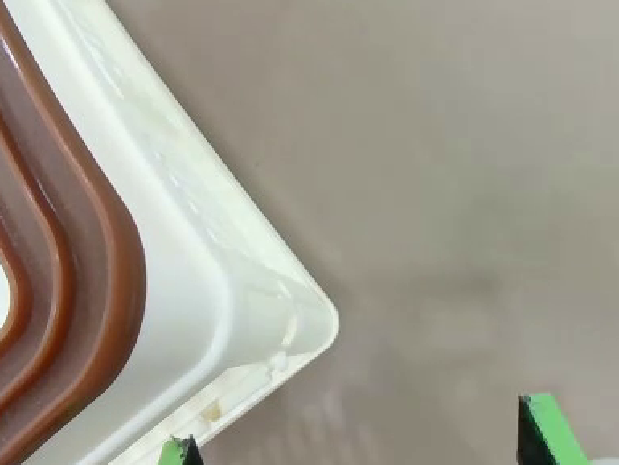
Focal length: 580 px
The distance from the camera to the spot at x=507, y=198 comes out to 10.0 in.
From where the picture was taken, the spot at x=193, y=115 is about 10.9 in away.
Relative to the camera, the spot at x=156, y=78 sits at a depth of 11.0 in.
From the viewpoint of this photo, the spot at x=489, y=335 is 9.6 in away.
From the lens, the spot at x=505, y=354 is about 9.5 in away.
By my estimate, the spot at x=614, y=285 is 9.5 in from the camera.
